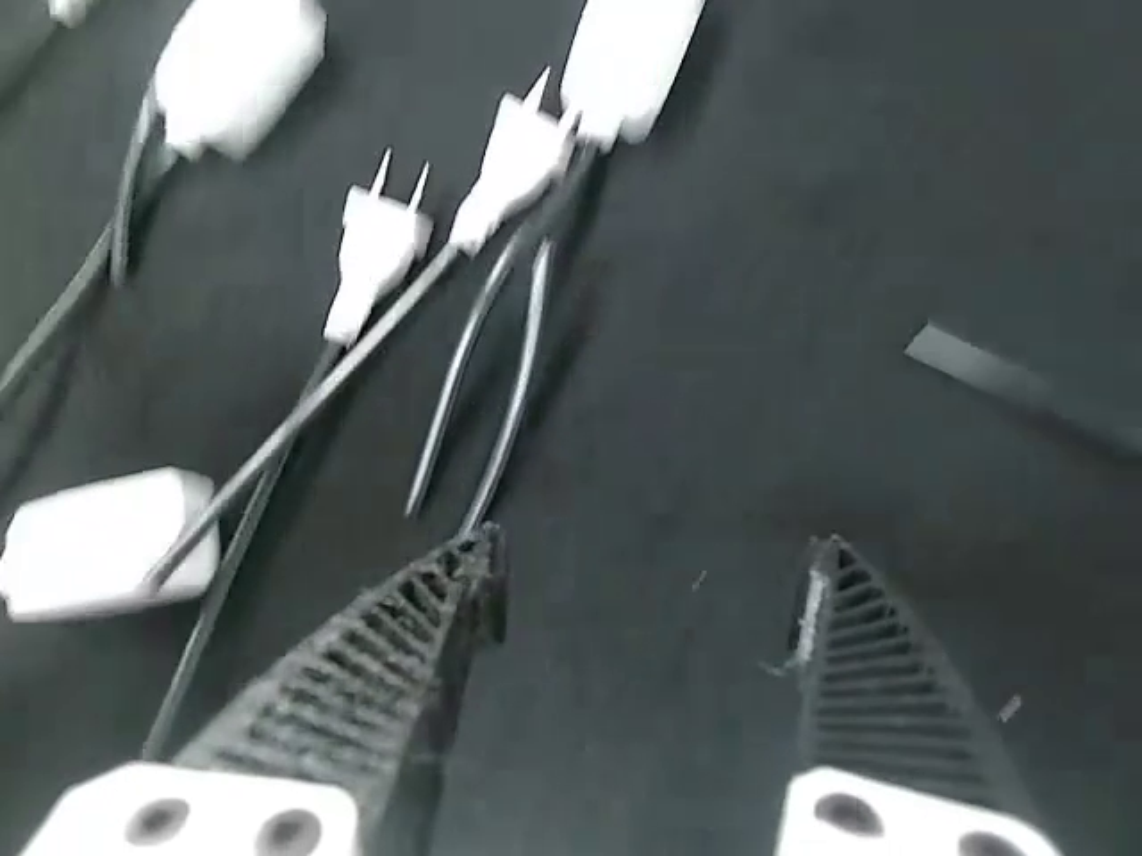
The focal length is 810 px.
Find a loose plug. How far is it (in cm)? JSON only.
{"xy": [377, 241], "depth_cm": 22.2}
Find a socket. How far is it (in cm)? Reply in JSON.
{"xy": [625, 54], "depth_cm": 22.3}
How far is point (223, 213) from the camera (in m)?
0.237
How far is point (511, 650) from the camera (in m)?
0.205
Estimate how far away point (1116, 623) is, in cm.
19.2
